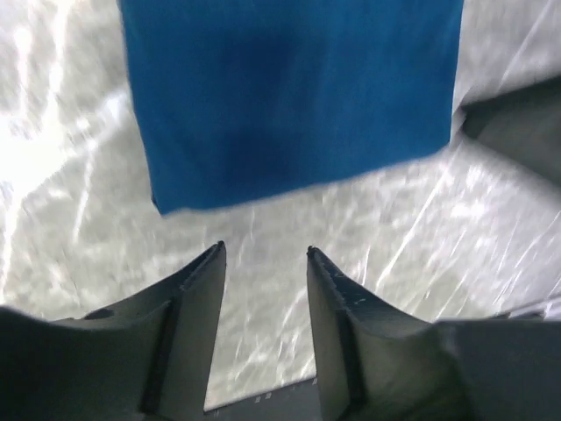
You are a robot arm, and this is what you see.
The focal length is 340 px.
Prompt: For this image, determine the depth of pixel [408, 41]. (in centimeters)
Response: 22 cm

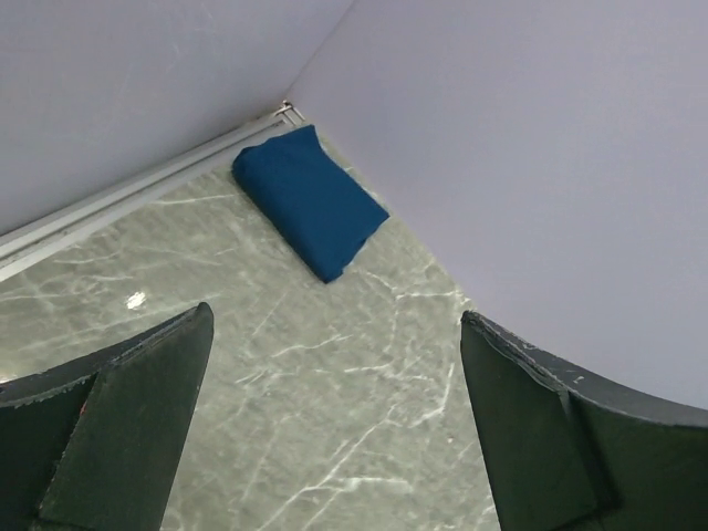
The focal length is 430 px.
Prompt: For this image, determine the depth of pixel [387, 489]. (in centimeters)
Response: 51 cm

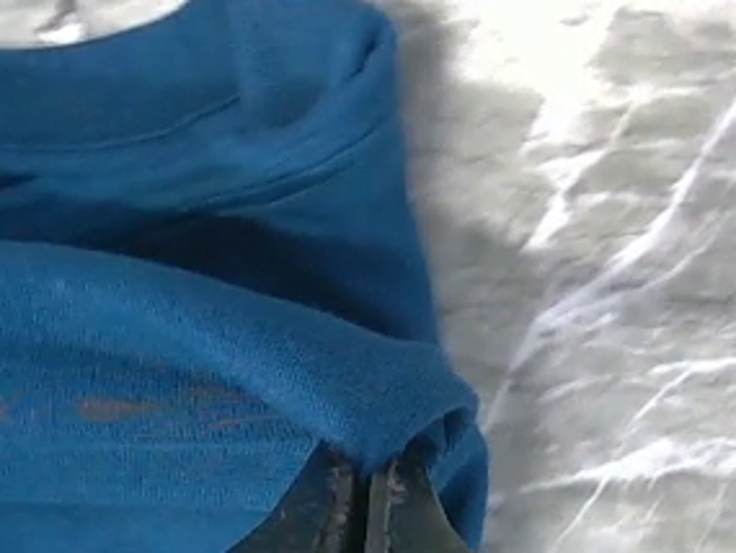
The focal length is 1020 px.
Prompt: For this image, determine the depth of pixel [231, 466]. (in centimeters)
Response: 16 cm

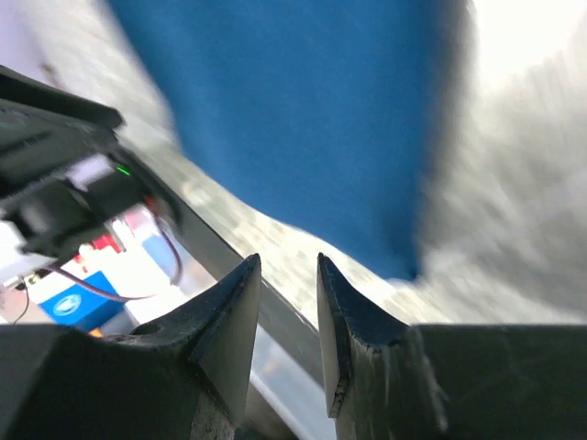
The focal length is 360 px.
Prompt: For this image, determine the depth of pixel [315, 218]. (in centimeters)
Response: 20 cm

